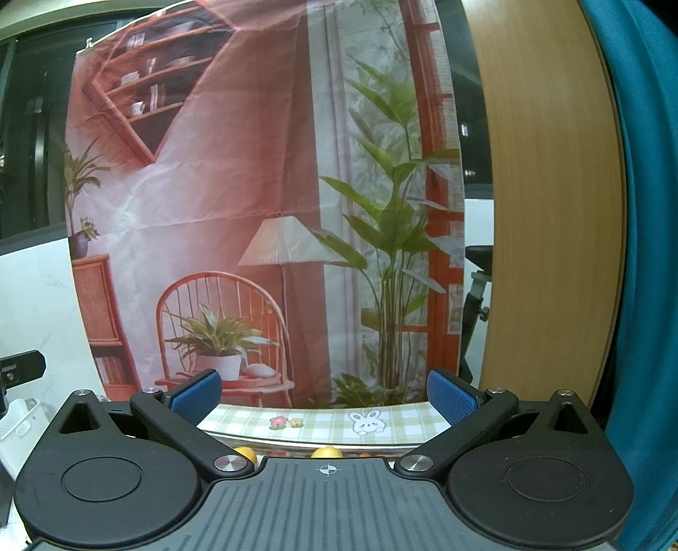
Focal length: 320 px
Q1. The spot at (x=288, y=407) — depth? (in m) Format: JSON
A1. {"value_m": 0.947}

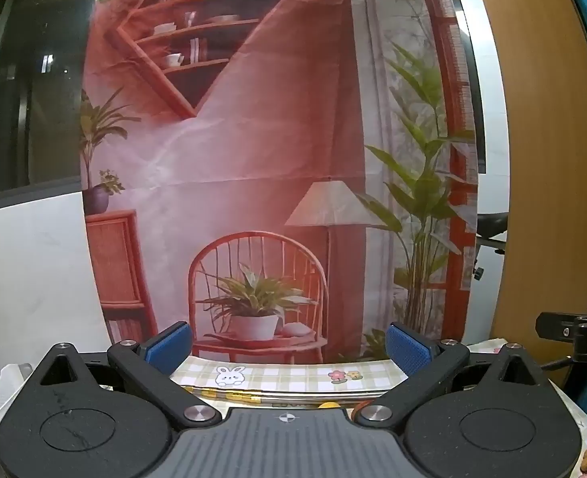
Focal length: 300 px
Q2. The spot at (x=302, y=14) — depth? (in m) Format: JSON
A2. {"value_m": 0.692}

